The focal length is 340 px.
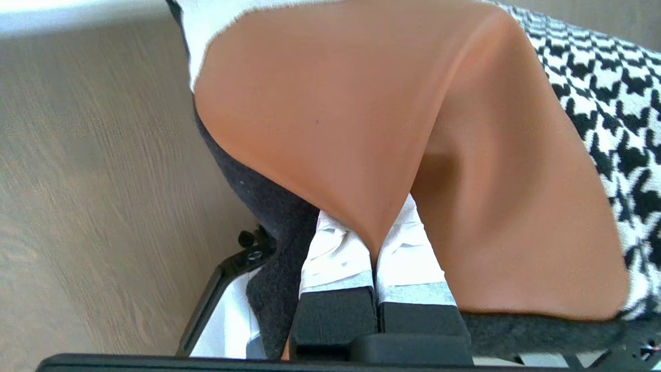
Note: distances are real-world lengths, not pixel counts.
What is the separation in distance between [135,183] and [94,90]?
16.8cm

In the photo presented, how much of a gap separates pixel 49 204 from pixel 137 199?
0.127 metres

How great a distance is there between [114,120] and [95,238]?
201 mm

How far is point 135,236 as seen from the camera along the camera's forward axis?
0.566 metres

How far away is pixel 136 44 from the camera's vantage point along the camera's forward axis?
566 mm

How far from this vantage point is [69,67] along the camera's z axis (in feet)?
1.764

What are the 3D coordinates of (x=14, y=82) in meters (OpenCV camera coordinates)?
(-0.495, -0.168, 0.515)

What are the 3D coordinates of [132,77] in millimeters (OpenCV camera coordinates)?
(-345, -195, 573)

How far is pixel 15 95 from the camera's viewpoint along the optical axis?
51.7 centimetres

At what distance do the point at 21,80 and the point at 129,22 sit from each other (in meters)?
0.186

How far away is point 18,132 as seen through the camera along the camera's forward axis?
0.520 metres

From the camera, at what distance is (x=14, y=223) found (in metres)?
0.518

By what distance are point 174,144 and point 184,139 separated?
19 mm

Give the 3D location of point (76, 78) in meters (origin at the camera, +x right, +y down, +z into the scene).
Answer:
(-0.420, -0.185, 0.543)

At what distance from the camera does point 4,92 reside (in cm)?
51.3

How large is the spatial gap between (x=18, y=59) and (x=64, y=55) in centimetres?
6.0

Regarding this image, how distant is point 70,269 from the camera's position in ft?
1.769

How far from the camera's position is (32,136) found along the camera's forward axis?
52.7 centimetres
